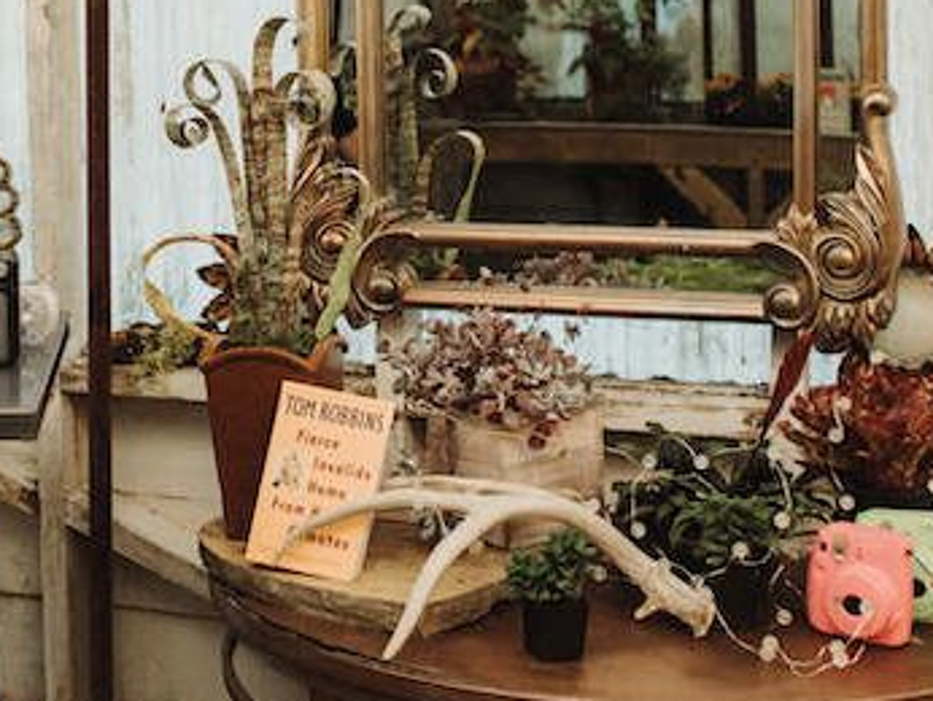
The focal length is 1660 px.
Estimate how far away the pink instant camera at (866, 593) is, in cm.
173.5
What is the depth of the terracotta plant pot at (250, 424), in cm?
205.9
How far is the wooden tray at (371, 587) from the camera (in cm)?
184.5
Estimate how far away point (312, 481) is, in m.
1.898
